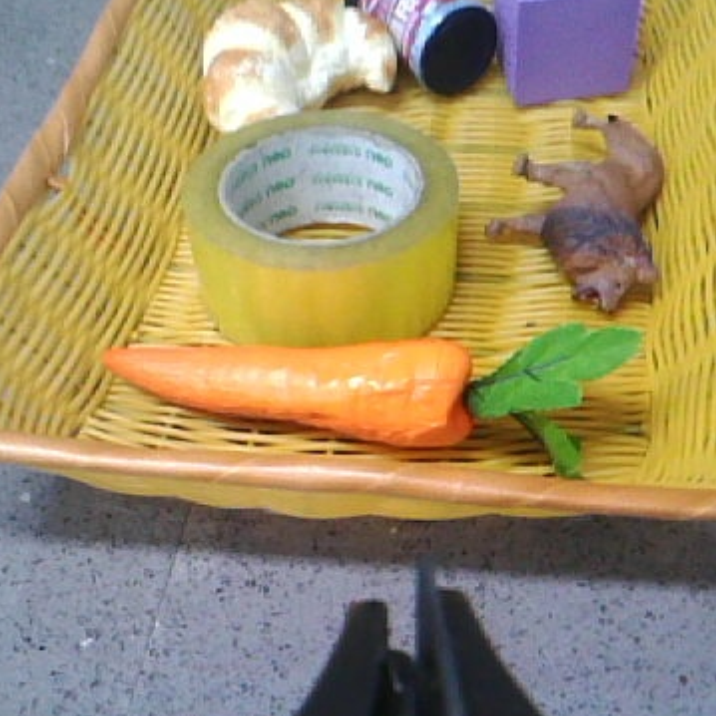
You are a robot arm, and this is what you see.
Rotate this picture by 180°. Which side is the purple block near 569,6 on relative to the carrot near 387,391, right or left? left
To shove the purple block near 569,6 toward the middle of the image, which side of it do you press on, left or right? right
Taking the top-left corner as the origin, which would have the maximum y pixel coordinate, the tape or the purple block near 569,6? the tape
If the photo were rotated 90 degrees clockwise, which would be further right: the purple block near 569,6 or the carrot? the purple block
If the image is split into two equal columns numbered 0 and 1 from the right, which holds the yellow basket near 707,427, column 0 or column 1? column 0
